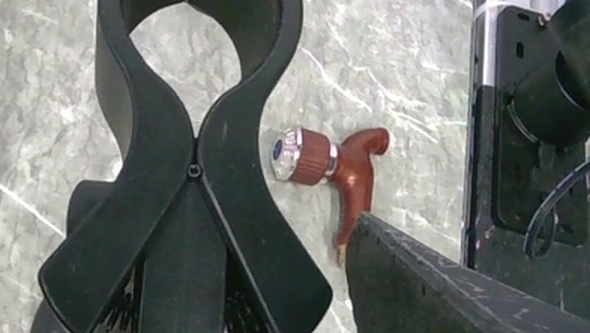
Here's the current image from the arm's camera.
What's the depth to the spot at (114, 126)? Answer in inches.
approx. 5.3 in

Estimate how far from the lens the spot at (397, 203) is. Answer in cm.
approx. 48.5 cm

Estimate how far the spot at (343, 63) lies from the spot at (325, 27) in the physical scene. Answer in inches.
approx. 1.4 in

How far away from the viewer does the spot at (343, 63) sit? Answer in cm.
approx. 52.0 cm

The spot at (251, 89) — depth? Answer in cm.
approx. 12.9 cm

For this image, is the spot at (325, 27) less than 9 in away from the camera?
no

